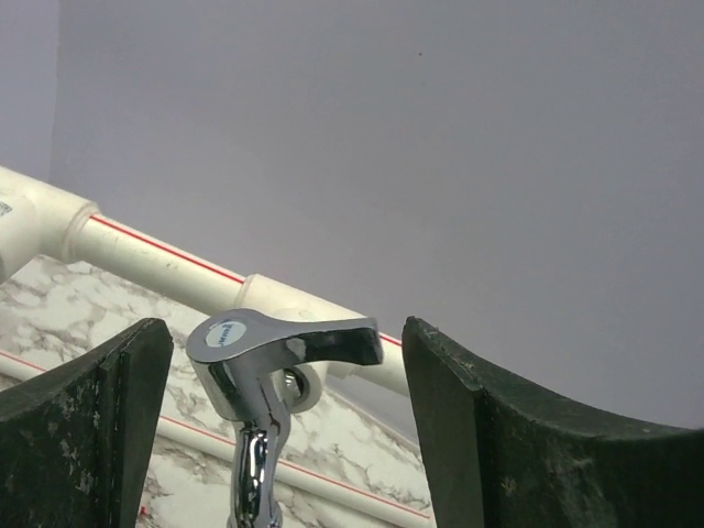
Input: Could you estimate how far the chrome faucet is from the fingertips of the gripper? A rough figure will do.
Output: ~15 millimeters.
